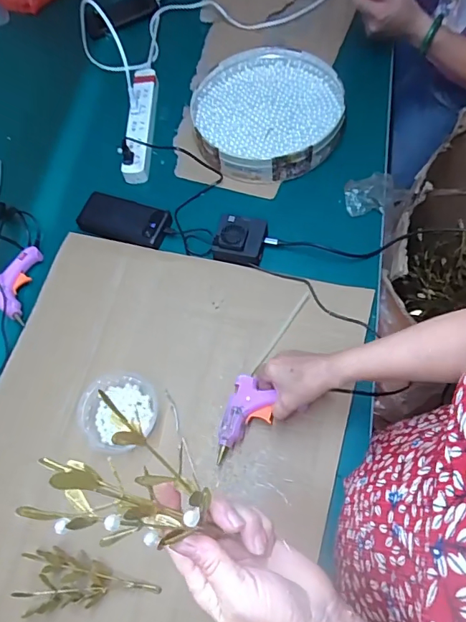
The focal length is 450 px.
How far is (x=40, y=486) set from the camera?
65.6 centimetres

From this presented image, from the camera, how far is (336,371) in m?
0.518

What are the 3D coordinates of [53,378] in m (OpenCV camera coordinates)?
(-0.287, 0.109, 0.711)

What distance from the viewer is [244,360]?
66.7 cm

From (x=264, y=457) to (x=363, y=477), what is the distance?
17.8cm

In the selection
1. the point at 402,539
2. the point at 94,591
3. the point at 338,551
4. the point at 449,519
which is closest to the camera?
the point at 449,519

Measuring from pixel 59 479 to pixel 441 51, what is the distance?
96.7cm

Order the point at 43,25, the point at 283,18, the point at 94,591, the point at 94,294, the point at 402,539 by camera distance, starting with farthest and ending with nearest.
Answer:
1. the point at 43,25
2. the point at 283,18
3. the point at 94,294
4. the point at 94,591
5. the point at 402,539

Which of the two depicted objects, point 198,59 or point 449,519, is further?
point 198,59

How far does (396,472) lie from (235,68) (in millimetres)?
855

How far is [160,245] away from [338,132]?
0.364 metres

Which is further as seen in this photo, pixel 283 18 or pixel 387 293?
pixel 283 18

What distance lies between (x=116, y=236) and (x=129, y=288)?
0.106 meters

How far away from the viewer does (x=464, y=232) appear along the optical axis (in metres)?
1.064

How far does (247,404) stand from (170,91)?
0.718m

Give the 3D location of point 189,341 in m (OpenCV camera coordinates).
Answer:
(-0.066, 0.049, 0.685)

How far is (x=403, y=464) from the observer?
0.387 m

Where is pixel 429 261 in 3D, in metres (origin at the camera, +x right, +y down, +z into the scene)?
(0.474, -0.115, 1.108)

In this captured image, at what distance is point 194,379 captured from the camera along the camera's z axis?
655 mm

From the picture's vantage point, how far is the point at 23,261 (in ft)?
2.594

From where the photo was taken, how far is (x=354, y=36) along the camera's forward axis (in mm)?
908

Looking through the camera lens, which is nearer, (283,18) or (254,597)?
(254,597)

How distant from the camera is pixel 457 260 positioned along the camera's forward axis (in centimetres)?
107.4
